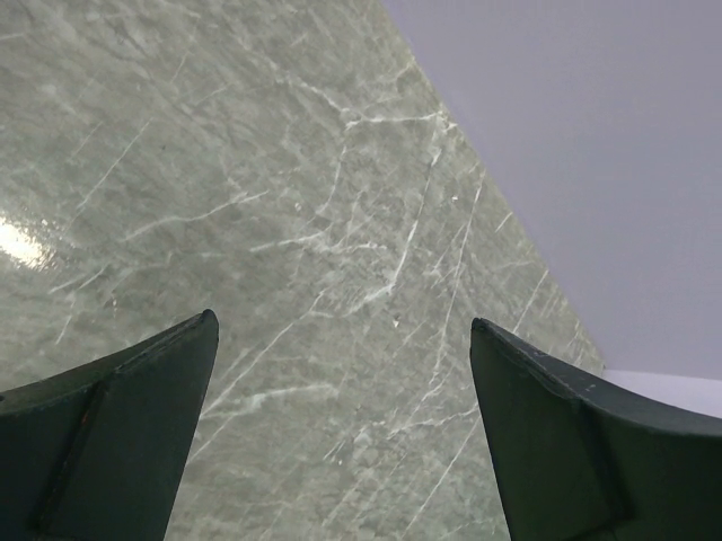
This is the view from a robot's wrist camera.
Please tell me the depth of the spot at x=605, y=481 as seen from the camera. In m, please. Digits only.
0.067
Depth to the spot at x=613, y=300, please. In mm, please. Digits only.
763
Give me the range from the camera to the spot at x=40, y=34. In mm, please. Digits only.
286
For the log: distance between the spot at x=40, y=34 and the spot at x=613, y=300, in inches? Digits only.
32.8
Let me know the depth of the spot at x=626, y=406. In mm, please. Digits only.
76
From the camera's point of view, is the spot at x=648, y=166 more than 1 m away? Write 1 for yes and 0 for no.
0
